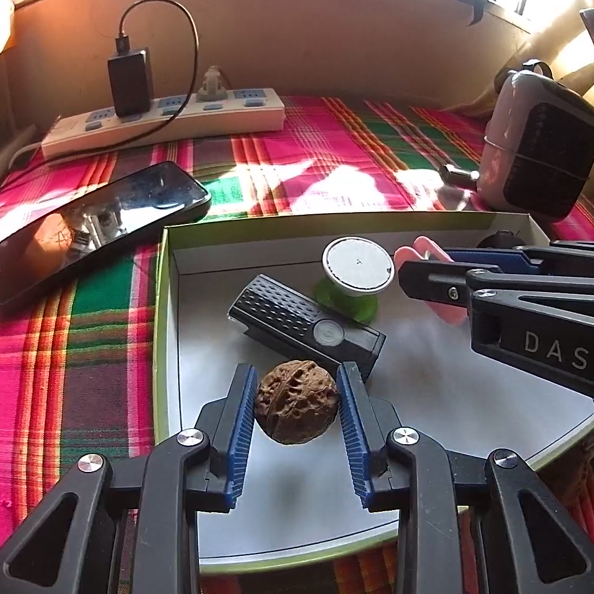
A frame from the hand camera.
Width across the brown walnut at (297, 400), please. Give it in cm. 3.0
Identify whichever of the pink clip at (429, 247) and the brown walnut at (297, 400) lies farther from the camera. pink clip
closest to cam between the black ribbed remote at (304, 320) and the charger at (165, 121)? black ribbed remote
